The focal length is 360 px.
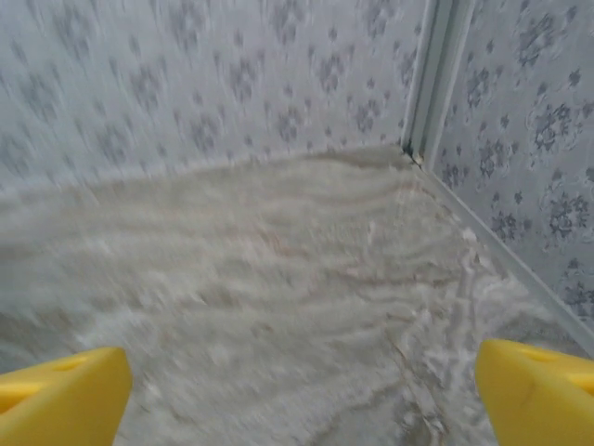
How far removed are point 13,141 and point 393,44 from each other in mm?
485

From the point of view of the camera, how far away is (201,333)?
0.923 feet

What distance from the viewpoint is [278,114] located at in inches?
19.22

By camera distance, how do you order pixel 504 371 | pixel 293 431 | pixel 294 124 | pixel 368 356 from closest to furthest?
1. pixel 504 371
2. pixel 293 431
3. pixel 368 356
4. pixel 294 124

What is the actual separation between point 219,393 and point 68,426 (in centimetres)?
19.0

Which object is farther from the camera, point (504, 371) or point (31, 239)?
point (31, 239)

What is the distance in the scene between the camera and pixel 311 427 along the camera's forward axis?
8.95 inches

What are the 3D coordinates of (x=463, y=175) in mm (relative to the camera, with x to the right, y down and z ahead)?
(222, -65, 486)

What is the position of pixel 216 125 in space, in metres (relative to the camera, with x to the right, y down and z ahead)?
(-0.108, -0.129, 0.477)

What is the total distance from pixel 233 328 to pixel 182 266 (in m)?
0.09

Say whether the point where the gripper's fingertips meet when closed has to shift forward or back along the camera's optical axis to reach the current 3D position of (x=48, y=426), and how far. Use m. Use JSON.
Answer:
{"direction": "back", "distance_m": 0.027}

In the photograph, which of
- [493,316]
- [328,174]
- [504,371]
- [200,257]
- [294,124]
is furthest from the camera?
[294,124]

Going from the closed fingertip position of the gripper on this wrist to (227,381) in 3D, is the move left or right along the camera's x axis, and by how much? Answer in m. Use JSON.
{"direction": "left", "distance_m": 0.050}

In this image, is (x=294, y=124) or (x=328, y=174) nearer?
(x=328, y=174)

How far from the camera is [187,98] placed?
1.464 feet

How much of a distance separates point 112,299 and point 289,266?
0.15 metres

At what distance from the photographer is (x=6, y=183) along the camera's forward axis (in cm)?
45.0

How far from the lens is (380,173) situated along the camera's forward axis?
0.46 meters

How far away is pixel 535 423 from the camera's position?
0.07 m

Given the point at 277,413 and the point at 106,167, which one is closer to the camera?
the point at 277,413

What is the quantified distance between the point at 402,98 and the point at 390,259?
0.932ft

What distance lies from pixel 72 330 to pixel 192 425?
13.1 cm

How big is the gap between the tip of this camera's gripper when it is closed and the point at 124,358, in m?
0.05

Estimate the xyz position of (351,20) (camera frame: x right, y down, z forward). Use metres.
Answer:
(0.065, -0.247, 0.439)

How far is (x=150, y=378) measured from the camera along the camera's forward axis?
9.95 inches

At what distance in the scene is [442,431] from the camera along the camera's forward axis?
0.23 meters

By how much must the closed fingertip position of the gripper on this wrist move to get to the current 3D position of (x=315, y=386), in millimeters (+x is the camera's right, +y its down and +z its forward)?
(11, 77, 155)
